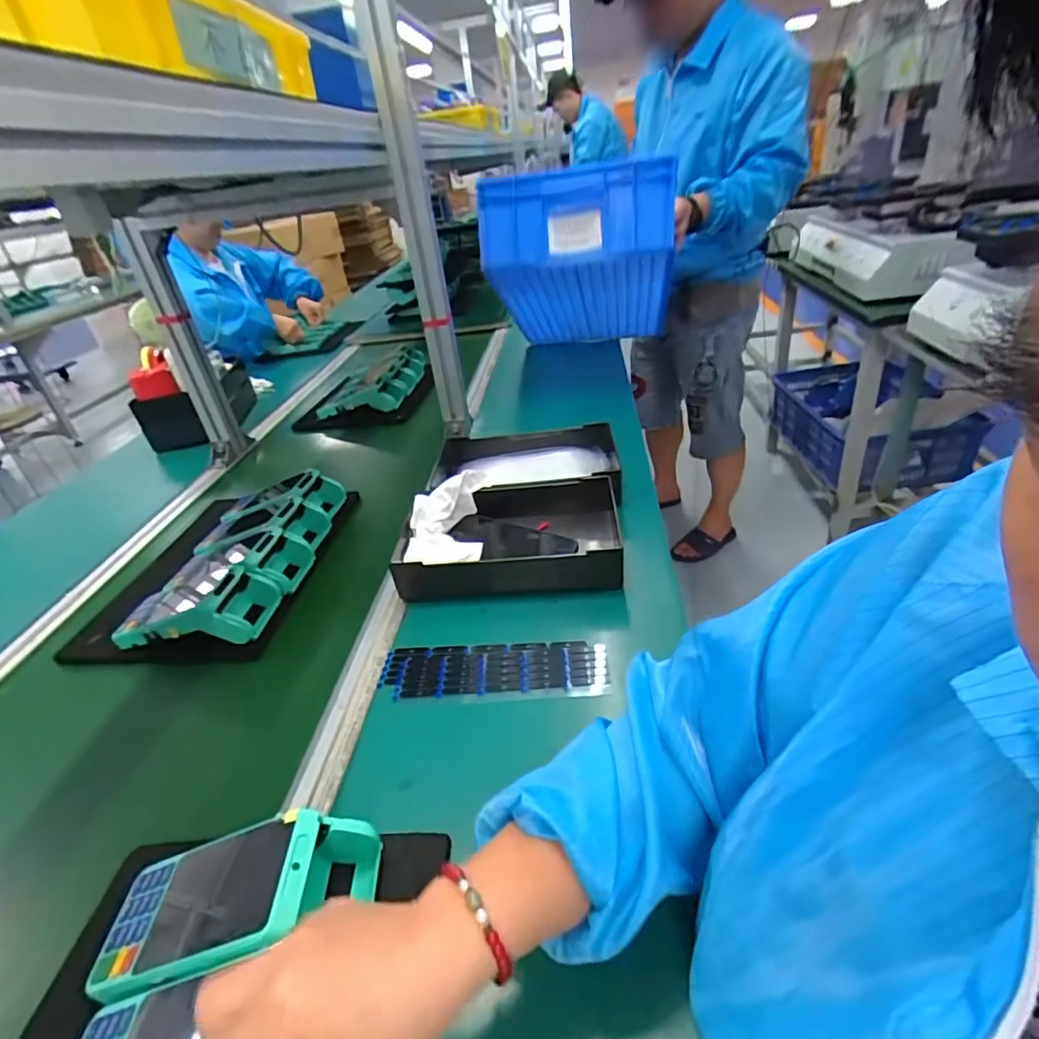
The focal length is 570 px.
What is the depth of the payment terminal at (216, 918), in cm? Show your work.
Endpoints: (95, 959), (381, 845)
Physical span ≈ 19.6 cm
Apparent span = √((381 − 95)² + (959 − 845)²) = 308 px
Distance from the camera = focal length × physical span ÷ apparent span = 570 × 19.6 ÷ 308 = 36.3 cm
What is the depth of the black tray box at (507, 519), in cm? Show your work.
Endpoints: (389, 564), (624, 564)
Physical span ≈ 30.7 cm
Apparent span = 624 − 389 = 235 px
Distance from the camera = focal length × physical span ÷ apparent span = 570 × 30.7 ÷ 235 = 74.5 cm
